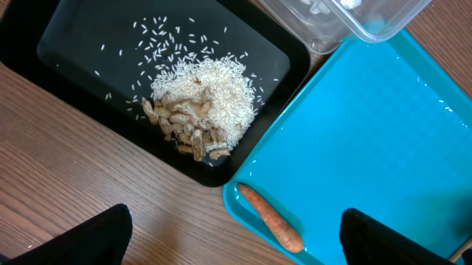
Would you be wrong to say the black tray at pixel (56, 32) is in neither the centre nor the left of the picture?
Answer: yes
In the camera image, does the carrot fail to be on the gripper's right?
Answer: no
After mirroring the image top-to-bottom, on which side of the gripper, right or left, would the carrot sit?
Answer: right
